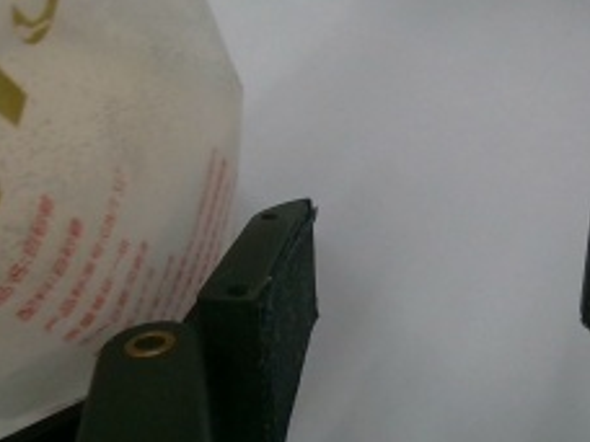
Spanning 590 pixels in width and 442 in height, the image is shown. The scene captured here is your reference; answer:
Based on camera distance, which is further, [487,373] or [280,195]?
[280,195]

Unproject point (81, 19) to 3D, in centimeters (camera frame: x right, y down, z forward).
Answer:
(-3.1, -3.0, 9.2)

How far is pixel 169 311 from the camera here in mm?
102

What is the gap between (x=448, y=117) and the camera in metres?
0.215

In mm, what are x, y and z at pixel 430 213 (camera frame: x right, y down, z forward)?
(49, -3, 198)

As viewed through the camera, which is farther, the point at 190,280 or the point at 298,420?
the point at 298,420

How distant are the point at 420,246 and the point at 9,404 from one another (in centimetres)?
13.1

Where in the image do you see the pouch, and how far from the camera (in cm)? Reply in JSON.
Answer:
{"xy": [14, 169], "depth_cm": 7.7}

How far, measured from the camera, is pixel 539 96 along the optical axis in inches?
8.63

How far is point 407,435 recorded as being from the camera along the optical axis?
16.6 centimetres

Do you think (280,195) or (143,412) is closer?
(143,412)

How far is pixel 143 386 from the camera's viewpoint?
0.214ft

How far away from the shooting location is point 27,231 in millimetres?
79

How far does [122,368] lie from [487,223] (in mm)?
156

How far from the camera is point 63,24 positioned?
0.291 ft

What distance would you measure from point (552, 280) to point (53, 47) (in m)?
0.165

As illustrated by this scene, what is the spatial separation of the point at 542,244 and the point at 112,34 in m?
0.155

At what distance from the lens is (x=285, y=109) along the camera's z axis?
218 mm
